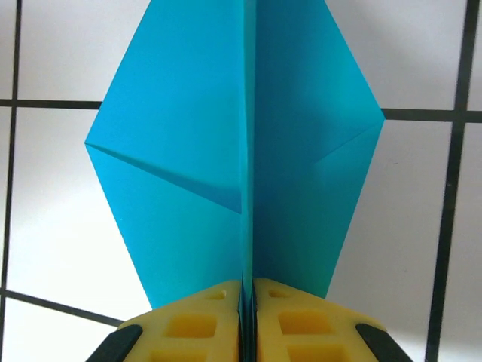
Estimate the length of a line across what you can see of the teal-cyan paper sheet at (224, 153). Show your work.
Physical size ≈ 8.8 cm
Endpoints: (89, 153), (372, 153)
Size in the image = 372 - 89 = 283 px
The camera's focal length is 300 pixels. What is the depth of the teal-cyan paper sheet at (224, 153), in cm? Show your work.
Depth = focal length · physical size / size in the image = 300 · 8.8 / 283 = 9.3 cm
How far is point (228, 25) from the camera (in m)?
0.087
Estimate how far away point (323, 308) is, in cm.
7.0
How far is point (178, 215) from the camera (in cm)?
9.3
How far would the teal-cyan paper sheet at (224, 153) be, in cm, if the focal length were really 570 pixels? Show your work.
Depth = focal length · physical size / size in the image = 570 · 8.8 / 283 = 17.7 cm
